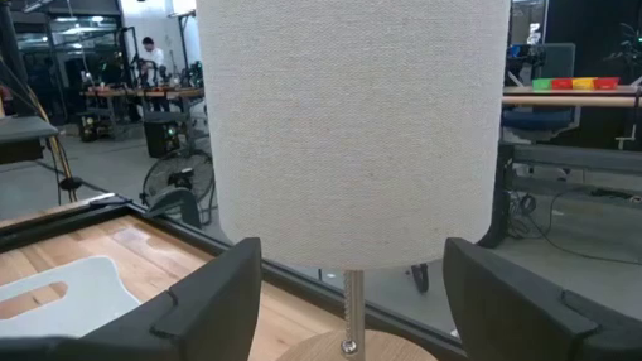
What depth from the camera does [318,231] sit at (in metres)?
0.194

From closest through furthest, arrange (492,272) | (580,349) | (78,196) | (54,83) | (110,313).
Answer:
(580,349) → (492,272) → (110,313) → (78,196) → (54,83)

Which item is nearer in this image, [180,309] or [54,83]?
[180,309]

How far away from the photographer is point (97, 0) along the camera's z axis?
15.019ft

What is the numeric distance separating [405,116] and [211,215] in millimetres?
2401

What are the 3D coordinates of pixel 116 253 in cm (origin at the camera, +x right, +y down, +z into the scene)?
(-29.4, 10.4, 58.3)

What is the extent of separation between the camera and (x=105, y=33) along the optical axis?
4653 millimetres

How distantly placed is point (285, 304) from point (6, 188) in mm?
4027

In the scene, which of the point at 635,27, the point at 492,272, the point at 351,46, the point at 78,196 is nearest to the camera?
the point at 492,272

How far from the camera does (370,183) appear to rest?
0.610ft

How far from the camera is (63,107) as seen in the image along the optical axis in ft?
14.993

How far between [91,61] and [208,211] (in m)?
3.282

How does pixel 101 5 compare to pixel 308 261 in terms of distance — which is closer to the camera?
pixel 308 261

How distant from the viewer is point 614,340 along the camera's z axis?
0.188ft

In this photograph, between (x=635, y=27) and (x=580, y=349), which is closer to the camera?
(x=580, y=349)

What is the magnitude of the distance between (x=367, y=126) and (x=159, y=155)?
4.126 meters

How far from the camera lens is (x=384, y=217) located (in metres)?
0.189

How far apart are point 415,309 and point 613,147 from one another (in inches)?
55.14

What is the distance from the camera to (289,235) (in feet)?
0.650

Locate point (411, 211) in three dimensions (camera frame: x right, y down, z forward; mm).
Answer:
(42, 14, 189)

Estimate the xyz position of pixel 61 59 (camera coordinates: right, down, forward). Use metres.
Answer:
(-2.881, -1.336, 4.492)

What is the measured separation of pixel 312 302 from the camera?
45.6 centimetres

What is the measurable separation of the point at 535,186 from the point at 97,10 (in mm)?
4790
